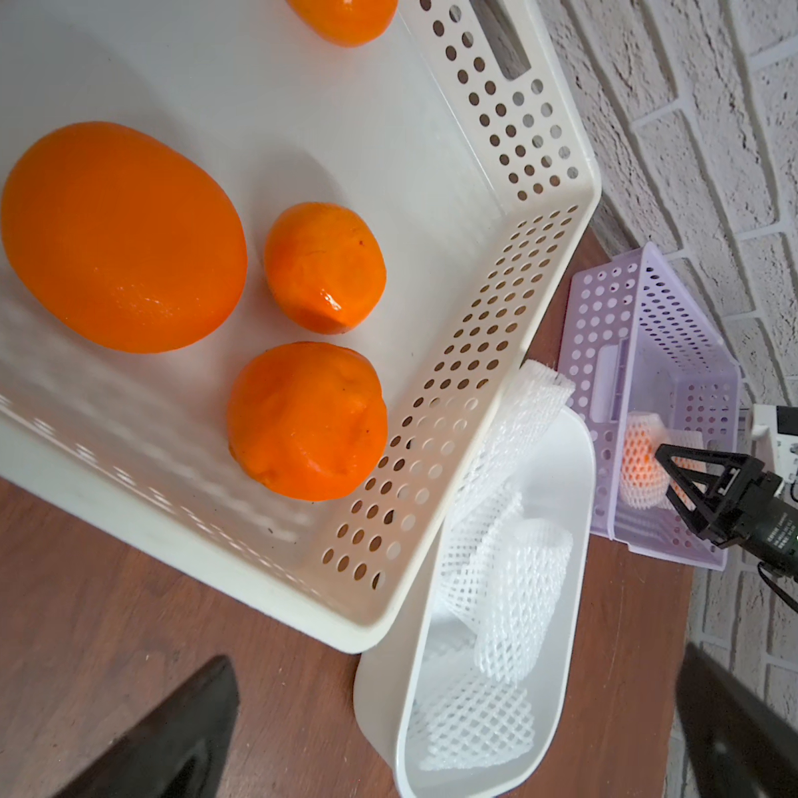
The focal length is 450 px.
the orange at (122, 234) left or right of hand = left
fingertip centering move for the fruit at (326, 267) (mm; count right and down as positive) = (-65, -48)
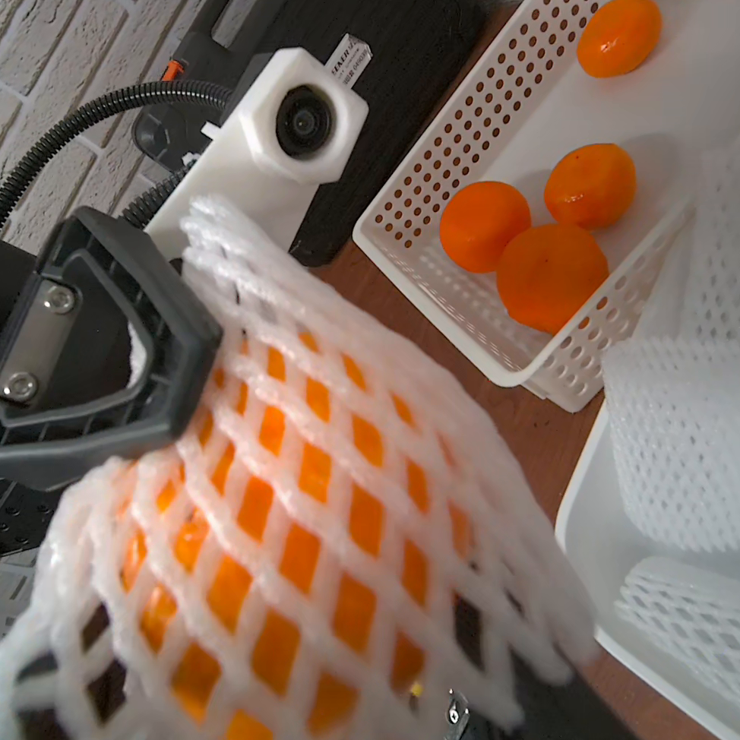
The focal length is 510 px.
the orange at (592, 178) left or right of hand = right
